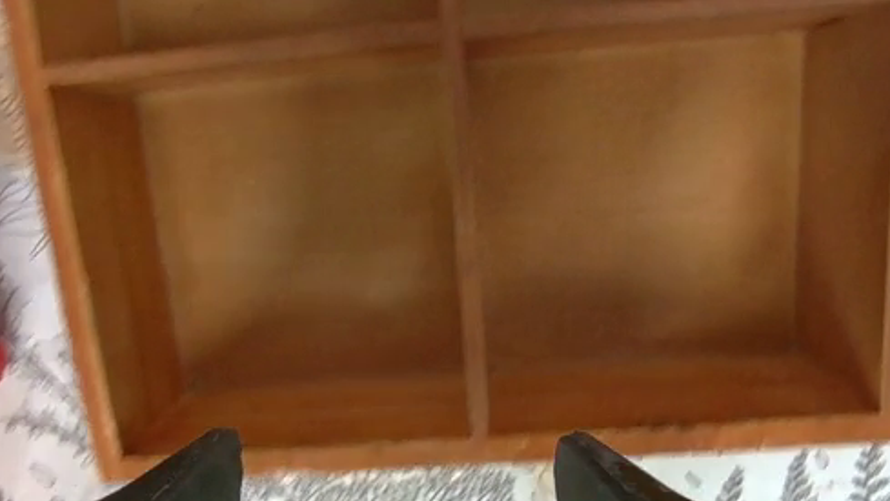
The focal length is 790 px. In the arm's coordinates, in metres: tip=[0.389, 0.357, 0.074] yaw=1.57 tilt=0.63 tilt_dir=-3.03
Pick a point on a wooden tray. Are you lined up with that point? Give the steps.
Wooden tray: at (350, 385)
Going straight down, the gripper lands at: (419, 356)
Error right in the picture ≈ -0.018 m
Error up in the picture ≈ -0.007 m
Picture right, in the arm's axes = (cos(yaw), sin(yaw)) = (cos(1.57), sin(1.57)) = (0.001, 1.000)
Picture up, in the arm's axes = (-sin(yaw), cos(yaw)) = (-1.000, 0.001)
Move = error right × picture right + error up × picture up = -0.018 × (0.001, 1.000) + (-0.007) × (-1.000, 0.001) = (0.007, -0.018) m
New position = tip + move = (0.389, 0.357) + (0.007, -0.018) = (0.396, 0.339) m
Length of the move = √(0.007² + (-0.018)²) = 0.019 m
Lined up (within 0.02 m)? 0.019 < 0.02, so yes
